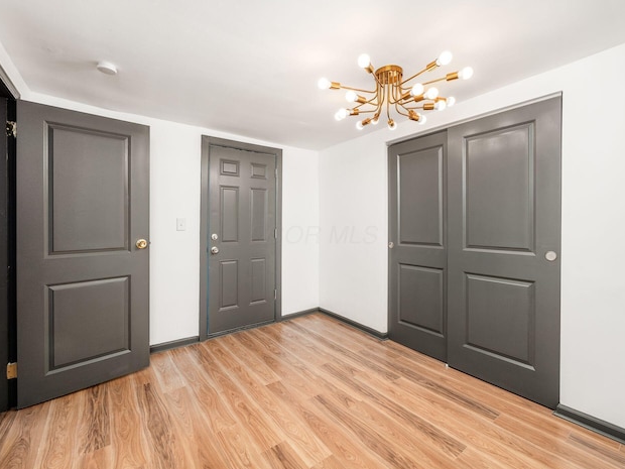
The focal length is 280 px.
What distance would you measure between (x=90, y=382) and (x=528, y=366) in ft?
10.6

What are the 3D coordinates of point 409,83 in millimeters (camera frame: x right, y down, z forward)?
(725, -1126, 2117)

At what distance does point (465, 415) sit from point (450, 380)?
17.2 inches

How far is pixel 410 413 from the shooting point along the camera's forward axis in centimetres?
189

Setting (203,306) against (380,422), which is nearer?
(380,422)

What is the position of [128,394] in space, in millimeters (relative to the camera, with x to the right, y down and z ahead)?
(-1347, 1174, 2091)

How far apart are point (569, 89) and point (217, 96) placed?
8.14 ft

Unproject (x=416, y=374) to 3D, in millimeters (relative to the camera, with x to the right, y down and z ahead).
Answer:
(873, 1173, 2381)

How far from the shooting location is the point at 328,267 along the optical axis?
3.88m

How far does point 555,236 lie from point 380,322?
1779 mm

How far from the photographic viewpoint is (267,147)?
3.48 m

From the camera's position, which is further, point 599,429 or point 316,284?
point 316,284

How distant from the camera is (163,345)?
9.32ft

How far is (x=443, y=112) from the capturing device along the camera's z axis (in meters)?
2.49

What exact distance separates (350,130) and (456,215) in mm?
1453

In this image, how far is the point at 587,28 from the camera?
4.94 ft

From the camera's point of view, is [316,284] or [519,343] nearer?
[519,343]

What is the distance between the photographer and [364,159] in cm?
330

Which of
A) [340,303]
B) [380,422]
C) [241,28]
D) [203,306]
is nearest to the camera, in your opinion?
[241,28]

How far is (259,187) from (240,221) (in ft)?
1.58

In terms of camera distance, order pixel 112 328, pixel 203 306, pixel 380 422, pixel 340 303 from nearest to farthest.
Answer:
pixel 380 422
pixel 112 328
pixel 203 306
pixel 340 303

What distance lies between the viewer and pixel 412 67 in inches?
73.5

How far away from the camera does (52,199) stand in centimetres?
203
